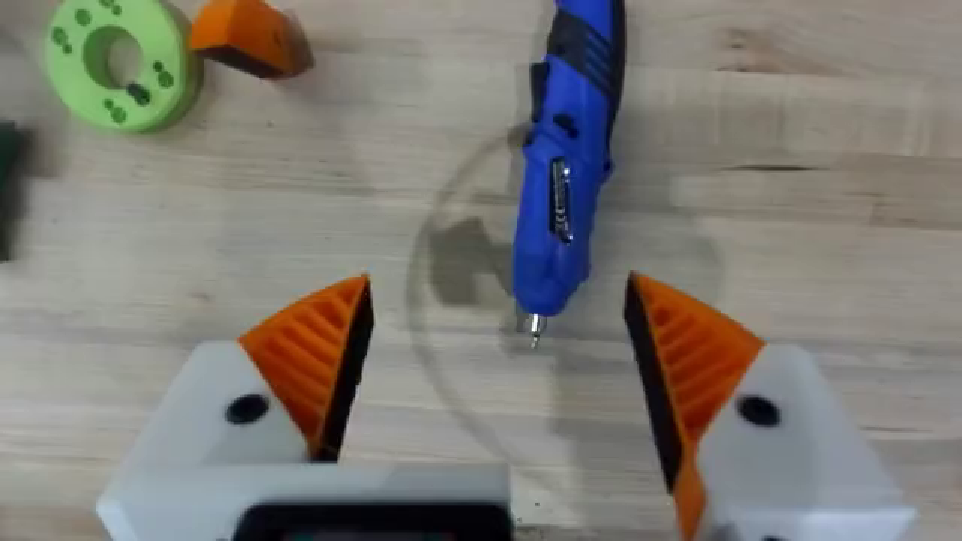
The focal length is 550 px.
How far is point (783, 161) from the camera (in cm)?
35.1
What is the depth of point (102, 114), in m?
0.342
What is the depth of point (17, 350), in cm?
39.1
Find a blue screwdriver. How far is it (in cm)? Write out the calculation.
Location: (579, 72)
Endpoints: (525, 168), (609, 176)
Size in pixels = sqrt((609 - 525)^2 + (176 - 168)^2) = 84 px
Physical size: about 5.1 cm
Depth = focal length * physical size / size in pixels = 550 * 5.1 / 84 = 33.4 cm
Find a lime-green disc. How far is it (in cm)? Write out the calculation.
Location: (131, 105)
Endpoints: (47, 66), (200, 66)
Size in pixels = 200 - 47 = 153 px
Physical size: about 9.0 cm
Depth = focal length * physical size / size in pixels = 550 * 9.0 / 153 = 32.4 cm
